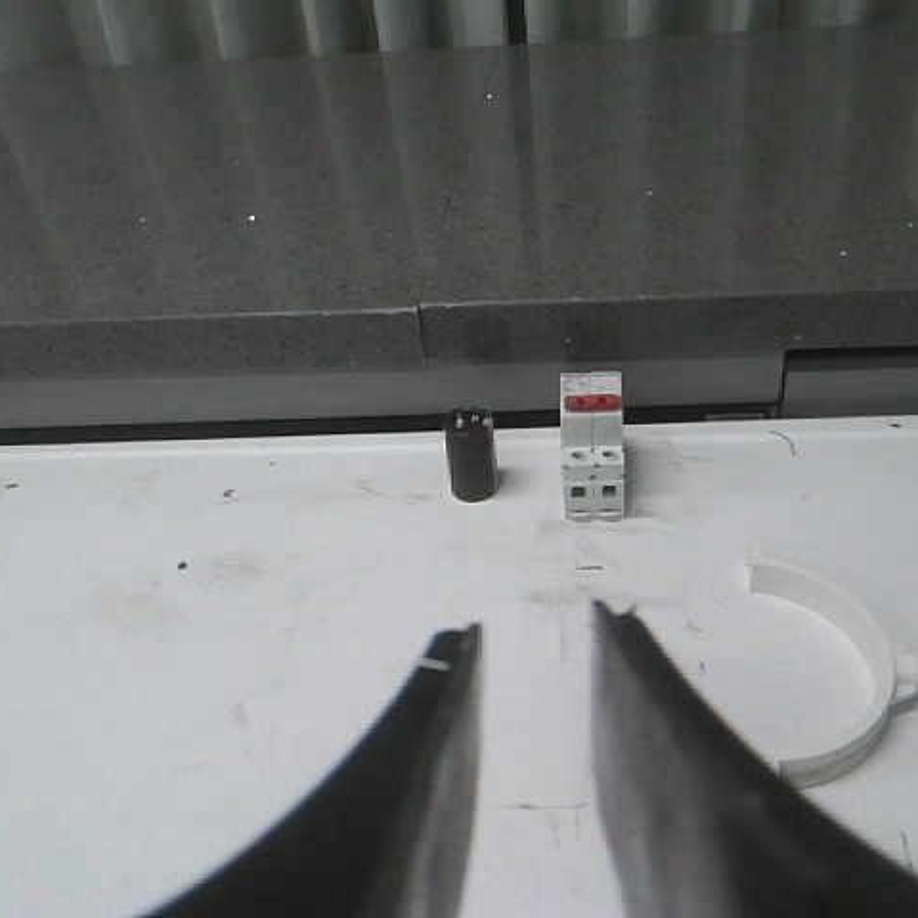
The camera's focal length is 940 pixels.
Q1. Is the cylinder left or right of the fingertips from this viewpoint?
A1. Left

Q2. Which sideways direction, as seen in the image, moves the gripper toward the breaker?
A2. Right

